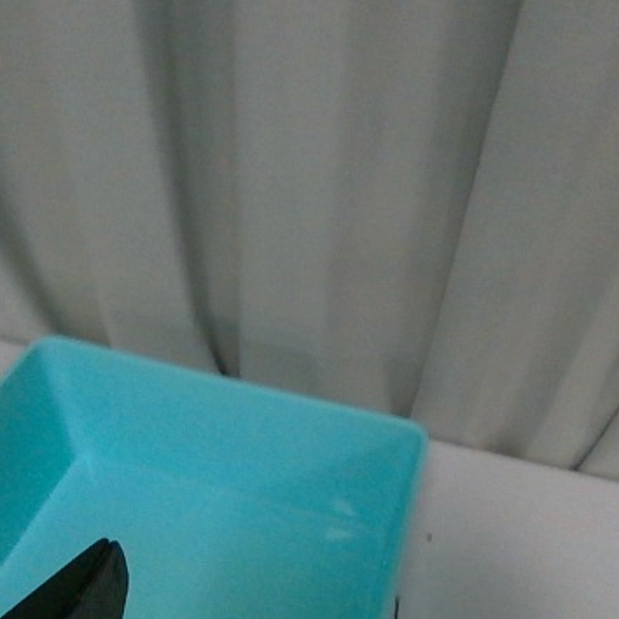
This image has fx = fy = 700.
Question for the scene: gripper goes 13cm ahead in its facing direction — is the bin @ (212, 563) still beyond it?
yes
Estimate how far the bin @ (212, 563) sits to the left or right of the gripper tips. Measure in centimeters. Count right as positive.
-8.4
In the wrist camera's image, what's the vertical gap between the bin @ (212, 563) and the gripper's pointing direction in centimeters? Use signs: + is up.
-23.8
